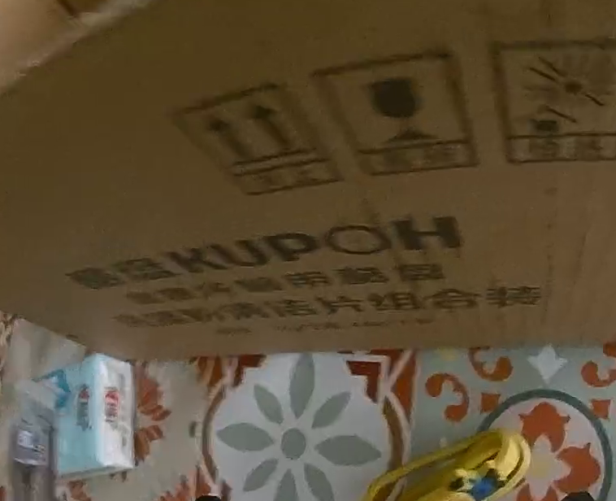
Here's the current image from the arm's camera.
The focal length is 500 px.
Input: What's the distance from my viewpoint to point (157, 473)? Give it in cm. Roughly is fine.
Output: 20 centimetres
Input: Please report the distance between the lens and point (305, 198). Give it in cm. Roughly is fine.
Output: 9 centimetres
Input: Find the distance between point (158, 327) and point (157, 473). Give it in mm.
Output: 80 millimetres
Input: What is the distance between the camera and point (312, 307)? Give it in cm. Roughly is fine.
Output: 14 centimetres
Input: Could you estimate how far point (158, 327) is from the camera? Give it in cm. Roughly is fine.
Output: 17 centimetres
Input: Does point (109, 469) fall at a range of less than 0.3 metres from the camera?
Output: Yep
